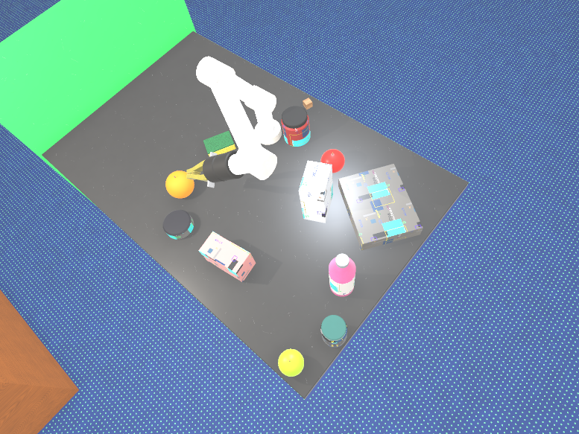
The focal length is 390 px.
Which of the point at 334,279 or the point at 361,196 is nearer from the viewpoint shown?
the point at 334,279

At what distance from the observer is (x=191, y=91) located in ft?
4.654

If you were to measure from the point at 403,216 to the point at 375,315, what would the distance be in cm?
84.2

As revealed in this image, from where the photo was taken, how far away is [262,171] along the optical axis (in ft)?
2.827

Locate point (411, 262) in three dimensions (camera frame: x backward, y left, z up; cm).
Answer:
(-185.7, -57.6, -21.4)

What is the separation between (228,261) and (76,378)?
1.285 m

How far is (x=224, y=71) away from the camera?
91.3 centimetres

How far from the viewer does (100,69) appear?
1.358 meters

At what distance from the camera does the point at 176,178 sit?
3.792 ft

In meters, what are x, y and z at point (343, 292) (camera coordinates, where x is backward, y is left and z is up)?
(-0.989, -0.135, -0.191)

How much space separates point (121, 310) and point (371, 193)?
1429 mm

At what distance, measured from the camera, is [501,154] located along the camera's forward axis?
2063 mm

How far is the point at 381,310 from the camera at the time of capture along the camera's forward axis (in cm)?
177.3

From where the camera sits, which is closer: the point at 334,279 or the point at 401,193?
the point at 334,279

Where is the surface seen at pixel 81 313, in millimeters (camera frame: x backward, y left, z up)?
(-1930, 1025, -474)

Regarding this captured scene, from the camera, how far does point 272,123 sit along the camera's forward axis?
122.1 cm

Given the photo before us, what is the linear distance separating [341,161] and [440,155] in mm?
1169

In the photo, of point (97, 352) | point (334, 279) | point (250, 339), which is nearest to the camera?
point (334, 279)

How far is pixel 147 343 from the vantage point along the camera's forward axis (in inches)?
71.84

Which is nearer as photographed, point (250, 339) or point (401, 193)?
point (250, 339)

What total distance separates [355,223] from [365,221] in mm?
29

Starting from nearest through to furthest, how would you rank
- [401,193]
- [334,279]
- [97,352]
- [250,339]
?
[334,279], [250,339], [401,193], [97,352]

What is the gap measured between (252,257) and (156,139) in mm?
588
